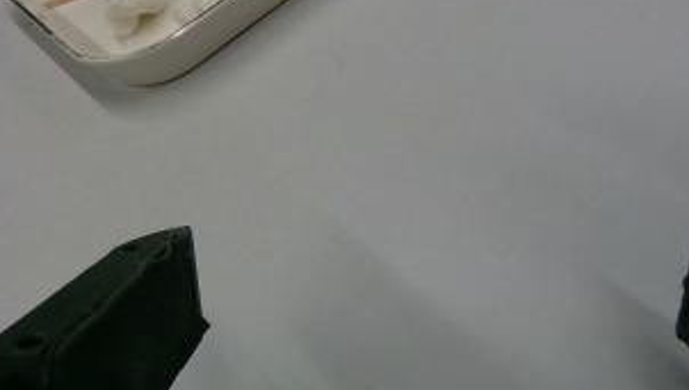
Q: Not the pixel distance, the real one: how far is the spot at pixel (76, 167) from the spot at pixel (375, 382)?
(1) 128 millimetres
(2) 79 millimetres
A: (1) 128 millimetres
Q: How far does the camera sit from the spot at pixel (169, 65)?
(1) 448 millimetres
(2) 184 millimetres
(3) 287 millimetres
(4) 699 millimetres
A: (2) 184 millimetres
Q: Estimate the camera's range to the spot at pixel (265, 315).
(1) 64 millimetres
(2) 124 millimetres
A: (2) 124 millimetres
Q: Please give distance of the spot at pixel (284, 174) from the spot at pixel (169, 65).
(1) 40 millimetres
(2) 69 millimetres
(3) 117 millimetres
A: (2) 69 millimetres
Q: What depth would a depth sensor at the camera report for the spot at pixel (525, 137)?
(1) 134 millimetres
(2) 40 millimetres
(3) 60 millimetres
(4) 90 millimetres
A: (1) 134 millimetres
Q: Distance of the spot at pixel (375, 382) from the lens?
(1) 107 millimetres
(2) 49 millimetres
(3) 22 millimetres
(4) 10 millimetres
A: (1) 107 millimetres
